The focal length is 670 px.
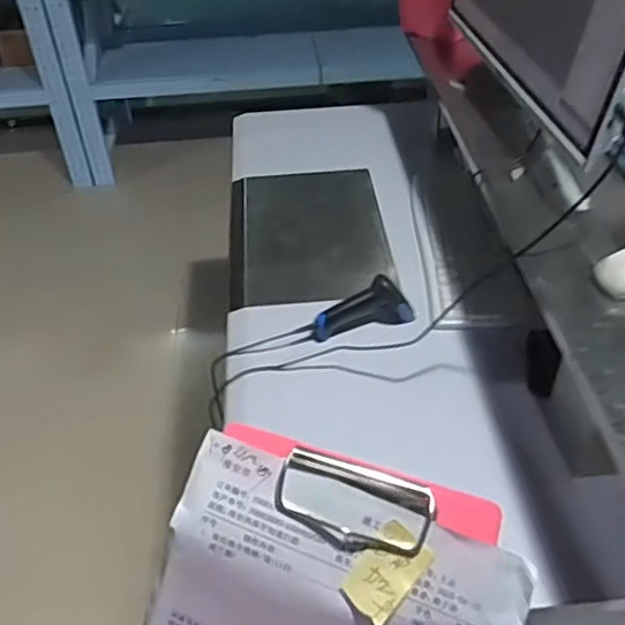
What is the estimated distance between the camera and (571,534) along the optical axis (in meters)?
0.823

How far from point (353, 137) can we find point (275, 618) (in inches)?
50.24

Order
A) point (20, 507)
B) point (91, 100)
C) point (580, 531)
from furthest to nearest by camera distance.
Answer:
1. point (91, 100)
2. point (20, 507)
3. point (580, 531)

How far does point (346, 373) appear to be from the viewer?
3.224 feet

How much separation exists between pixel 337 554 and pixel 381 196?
1.061 m

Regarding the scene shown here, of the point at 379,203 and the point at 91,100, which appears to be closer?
the point at 379,203

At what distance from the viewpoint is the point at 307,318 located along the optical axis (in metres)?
1.056

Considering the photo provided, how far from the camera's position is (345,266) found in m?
1.158

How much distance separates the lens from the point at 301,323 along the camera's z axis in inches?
41.20

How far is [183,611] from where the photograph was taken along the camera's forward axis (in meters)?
0.303

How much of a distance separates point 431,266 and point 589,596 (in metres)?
0.523

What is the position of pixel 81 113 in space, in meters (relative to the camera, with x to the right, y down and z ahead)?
(-0.876, -0.754, 2.440)

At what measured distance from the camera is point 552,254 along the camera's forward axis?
825mm

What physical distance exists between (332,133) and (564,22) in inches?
28.35

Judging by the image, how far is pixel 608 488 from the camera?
814 mm

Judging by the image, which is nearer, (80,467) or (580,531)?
(580,531)

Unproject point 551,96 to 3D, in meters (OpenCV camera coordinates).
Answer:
(0.310, -0.281, 0.842)

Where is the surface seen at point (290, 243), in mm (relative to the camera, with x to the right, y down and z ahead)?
(-42, -128, 1214)

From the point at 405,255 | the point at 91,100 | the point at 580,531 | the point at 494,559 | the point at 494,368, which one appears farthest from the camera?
the point at 91,100

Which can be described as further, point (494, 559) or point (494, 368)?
point (494, 368)

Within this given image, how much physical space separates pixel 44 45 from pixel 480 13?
6.012ft

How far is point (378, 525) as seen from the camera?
11.42 inches

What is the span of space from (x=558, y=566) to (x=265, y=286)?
593mm
